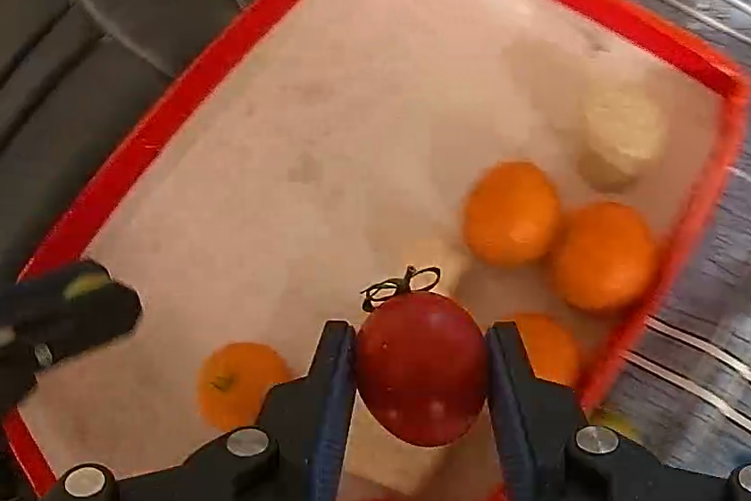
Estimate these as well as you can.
If this photo were converted to a disparity image with closer points shown lighter, which would be lighter, the orange at <513, 204> or the glossy red cherry tomato at <419, 365>?
A) the glossy red cherry tomato
B) the orange
-> A) the glossy red cherry tomato
Suppose another picture is butted against this photo's left edge. Is the orange at <513, 204> nearer that shared border than the opposite edge?
A) yes
B) no
-> B) no
If objects in the photo were listed from top to bottom, which of the orange at <513, 204> or the glossy red cherry tomato at <419, 365> would come later?
A) the orange
B) the glossy red cherry tomato
-> B) the glossy red cherry tomato
